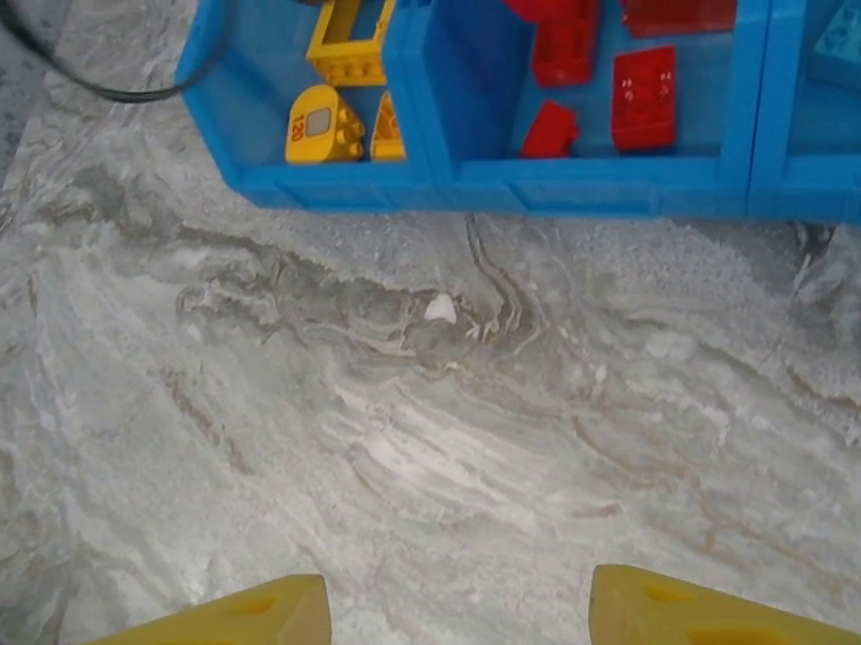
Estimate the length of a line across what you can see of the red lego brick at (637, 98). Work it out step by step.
Real size ≈ 3.2 cm
Opposite edges: (613, 98), (675, 98)
Size in pixels = 675 - 613 = 62 px
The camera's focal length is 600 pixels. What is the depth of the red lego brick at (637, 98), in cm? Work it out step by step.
Distance from the camera = focal length · real size / size in pixels = 600 · 3.2 / 62 = 31.0 cm
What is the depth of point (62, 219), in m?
0.546
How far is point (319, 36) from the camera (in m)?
0.413
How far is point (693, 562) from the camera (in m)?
0.278
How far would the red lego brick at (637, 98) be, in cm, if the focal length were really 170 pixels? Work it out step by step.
Distance from the camera = focal length · real size / size in pixels = 170 · 3.2 / 62 = 8.8 cm
